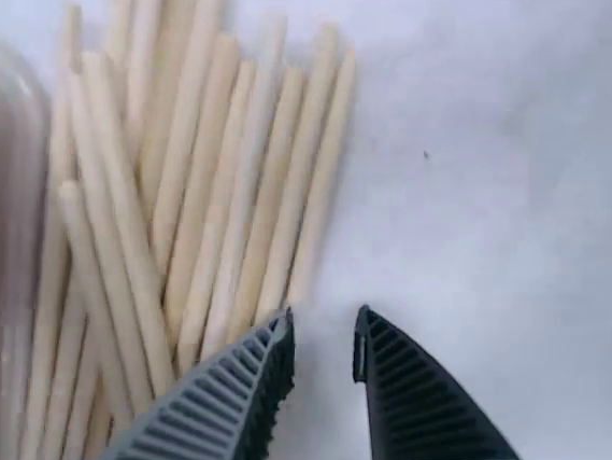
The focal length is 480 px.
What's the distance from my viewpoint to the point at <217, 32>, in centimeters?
10.7 cm or so.
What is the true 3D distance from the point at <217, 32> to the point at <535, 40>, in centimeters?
It's about 6.8 cm.
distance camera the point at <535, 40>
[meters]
Maybe 0.103 m.
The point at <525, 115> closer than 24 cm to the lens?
Yes.
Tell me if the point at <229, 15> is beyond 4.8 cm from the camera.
Yes.
